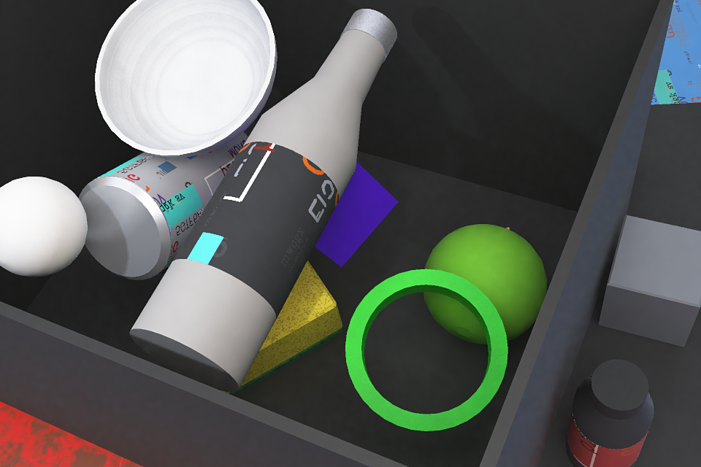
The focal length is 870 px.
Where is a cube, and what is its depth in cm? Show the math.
Pixel: (654, 281)
Edges: (643, 336), (671, 225)
Apparent span = sqrt((671 - 643)^2 + (336 - 225)^2) = 114 px
Actual span ≈ 7.7 cm
Depth = focal length * actual span / apparent span = 870 * 7.7 / 114 = 58.8 cm
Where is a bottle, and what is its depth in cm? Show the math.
Pixel: (610, 417)
Edges: (571, 408), (650, 423)
Apparent span = sqrt((650 - 571)^2 + (423 - 408)^2) = 80 px
Actual span ≈ 4.3 cm
Depth = focal length * actual span / apparent span = 870 * 4.3 / 80 = 46.8 cm
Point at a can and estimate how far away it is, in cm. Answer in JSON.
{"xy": [150, 208], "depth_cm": 48.9}
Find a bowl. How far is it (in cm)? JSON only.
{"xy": [185, 74], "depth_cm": 55.8}
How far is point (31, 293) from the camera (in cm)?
66.4
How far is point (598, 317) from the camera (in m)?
0.600
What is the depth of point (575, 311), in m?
0.465
